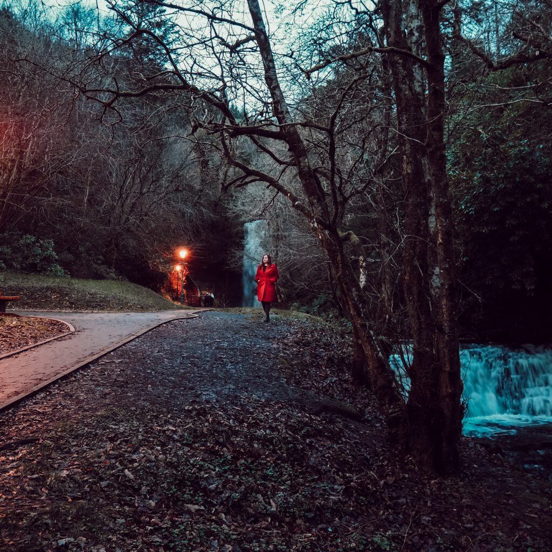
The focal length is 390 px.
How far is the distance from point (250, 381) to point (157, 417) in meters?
2.35

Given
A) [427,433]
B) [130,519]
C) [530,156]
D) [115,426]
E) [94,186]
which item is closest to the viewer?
[130,519]

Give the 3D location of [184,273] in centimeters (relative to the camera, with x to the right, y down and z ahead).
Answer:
(-664, -22, 2841)

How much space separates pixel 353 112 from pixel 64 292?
14.3m

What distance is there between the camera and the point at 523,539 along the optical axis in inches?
158

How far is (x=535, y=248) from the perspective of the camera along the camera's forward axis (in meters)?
11.4

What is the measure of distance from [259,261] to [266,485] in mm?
21640

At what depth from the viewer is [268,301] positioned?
12.8 metres

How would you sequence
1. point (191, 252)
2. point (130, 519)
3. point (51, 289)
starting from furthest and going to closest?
point (191, 252) → point (51, 289) → point (130, 519)

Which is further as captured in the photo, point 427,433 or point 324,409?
point 324,409

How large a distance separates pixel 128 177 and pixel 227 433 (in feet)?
68.5

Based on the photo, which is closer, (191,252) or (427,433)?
(427,433)

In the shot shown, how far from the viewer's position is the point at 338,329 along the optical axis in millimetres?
14312

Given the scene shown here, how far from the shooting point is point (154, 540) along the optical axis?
9.78 ft

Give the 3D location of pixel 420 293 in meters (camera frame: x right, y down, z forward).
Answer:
(2.04, 0.25, 5.53)

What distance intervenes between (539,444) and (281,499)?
5.73 m

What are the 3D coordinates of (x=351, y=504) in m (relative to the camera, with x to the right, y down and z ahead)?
(0.83, 2.53, 4.34)

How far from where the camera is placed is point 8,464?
355 centimetres

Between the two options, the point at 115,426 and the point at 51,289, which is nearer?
the point at 115,426

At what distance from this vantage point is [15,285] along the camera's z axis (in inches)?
604

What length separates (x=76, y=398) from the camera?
5.23 m

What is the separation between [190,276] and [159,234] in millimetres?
7467

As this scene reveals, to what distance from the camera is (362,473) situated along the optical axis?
16.5 ft
